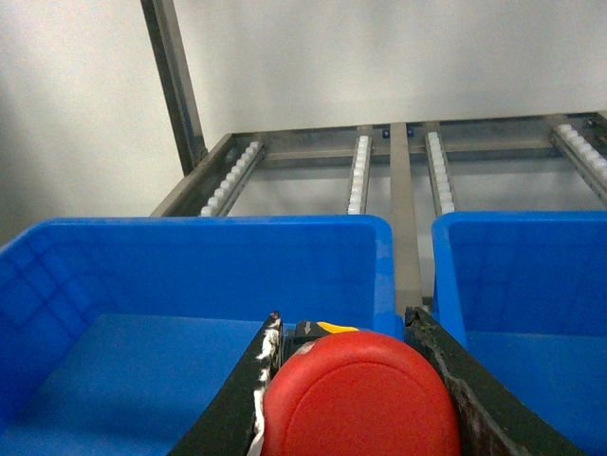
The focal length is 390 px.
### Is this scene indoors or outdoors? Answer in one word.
Indoors

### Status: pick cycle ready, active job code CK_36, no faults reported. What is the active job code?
CK_36

### how far apart the upright post at (x=175, y=85) and the point at (x=126, y=380)
Round it. Tell me briefly.
Estimated: 0.62 m.

### So how far away from us is the point at (x=126, y=380) in this picture? Round it. Tell me briefly.
Estimated at 0.45 m.

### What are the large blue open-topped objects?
Plastic bins

### In three-dimensional space, how far apart are the point at (x=455, y=184) and the spot at (x=360, y=400)? Round it. Tell me briefly.
The distance is about 0.98 m.

### Does the upright post at (x=175, y=85) or the spot at (x=360, y=400) sit farther from the camera? Tell me briefly.
Looks like the upright post.

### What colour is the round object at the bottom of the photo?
Red

